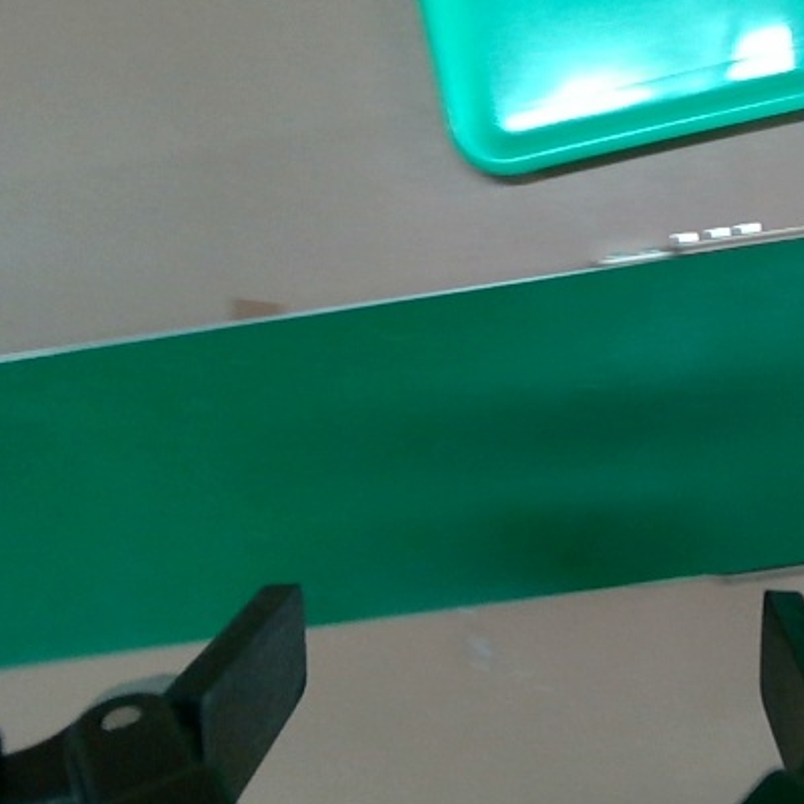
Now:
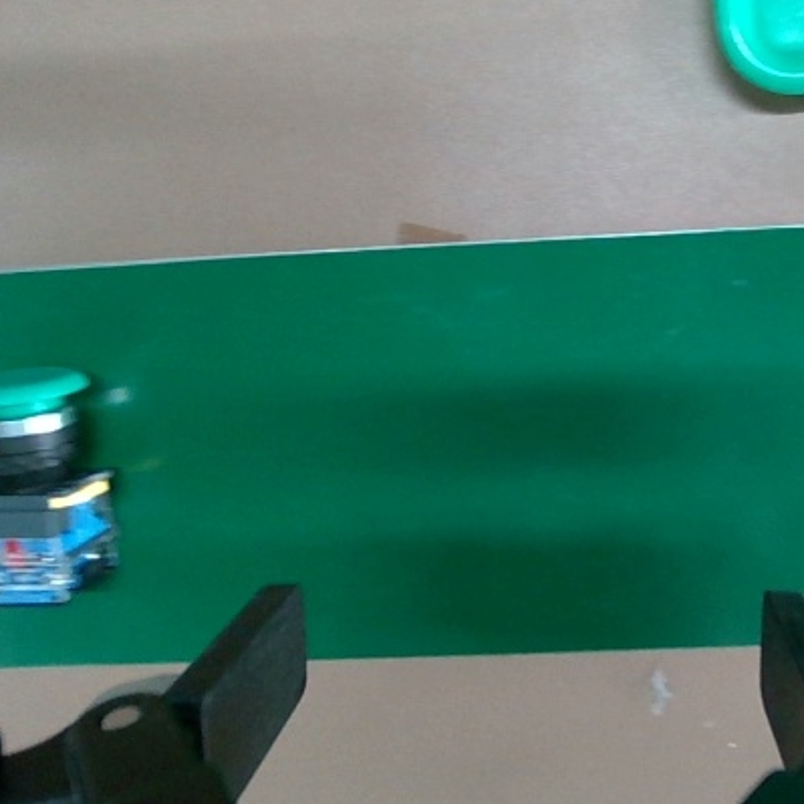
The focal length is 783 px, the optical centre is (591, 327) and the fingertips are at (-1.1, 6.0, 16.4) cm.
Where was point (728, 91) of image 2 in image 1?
[472, 173]
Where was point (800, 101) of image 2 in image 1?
[526, 176]
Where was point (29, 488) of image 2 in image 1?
out of view
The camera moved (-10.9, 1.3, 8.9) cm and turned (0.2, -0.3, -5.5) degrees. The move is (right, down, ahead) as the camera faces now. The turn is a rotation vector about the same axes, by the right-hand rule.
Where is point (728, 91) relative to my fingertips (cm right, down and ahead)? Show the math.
Same point in image 1: (472, 173)
Lens distortion: small
Corrected for the turn = (472, 173) rotated by (-0.2, 0.3, 5.5) degrees = (491, 165)
Parallax in x = 491 - 728 = -237 px
Pixels from centre = 491 - 591 = -100 px
Depth = (focal length * move right - pixels from centre * move ahead) / parallax = (783 * (-10.9) - (-100) * 8.9) / (-237) = (-8534.7 - (-890)) / (-237) = -7644.7 / (-237) = 32.3 cm
Right of the camera = (x - centre x) * depth / focal length = (728 - 591) * 32.3 / 783 = 5.7 cm
Down from the camera = (y - centre y) * depth / focal length = (91 - 327) * 32.3 / 783 = -9.7 cm
From the fingertips = (right, down, depth) - fingertips = (5.7, -9.7, 32.3) - (-1.1, 6.0, 16.4) = (6.8, -15.7, 15.9) cm
Is that point where the fingertips would close? no
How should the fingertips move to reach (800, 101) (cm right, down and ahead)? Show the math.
Same point in image 1: (526, 176)
Lens distortion: small
Corrected for the turn = (526, 176) rotated by (-0.2, 0.3, 5.5) degrees = (545, 174)
Parallax in x = 545 - 800 = -255 px
Pixels from centre = 545 - 591 = -46 px
Depth = (focal length * move right - pixels from centre * move ahead) / parallax = (783 * (-10.9) - (-46) * 8.9) / (-255) = (-8534.7 - (-409.4)) / (-255) = -8125.3 / (-255) = 31.9 cm
Right of the camera = (x - centre x) * depth / focal length = (800 - 591) * 31.9 / 783 = 8.5 cm
Down from the camera = (y - centre y) * depth / focal length = (101 - 327) * 31.9 / 783 = -9.2 cm
From the fingertips = (right, down, depth) - fingertips = (8.5, -9.2, 31.9) - (-1.1, 6.0, 16.4) = (9.6, -15.2, 15.5) cm
Is that point where the fingertips would close? no
